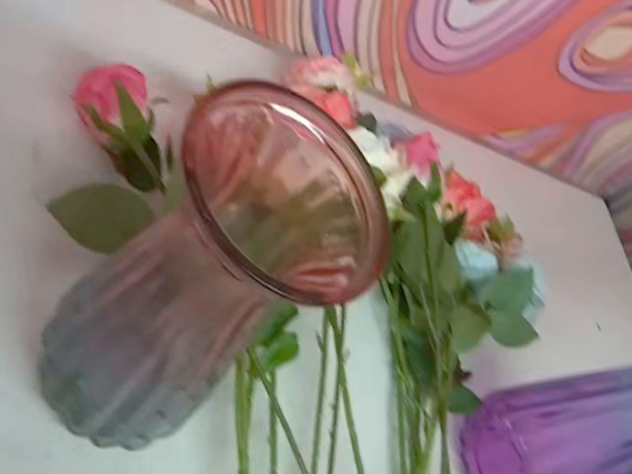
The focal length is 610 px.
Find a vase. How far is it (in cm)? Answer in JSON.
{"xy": [277, 229], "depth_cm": 29.9}
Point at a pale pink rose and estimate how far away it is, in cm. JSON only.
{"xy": [94, 95], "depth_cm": 44.0}
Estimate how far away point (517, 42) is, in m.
0.734
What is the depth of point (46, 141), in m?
0.445
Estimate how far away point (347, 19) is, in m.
0.682
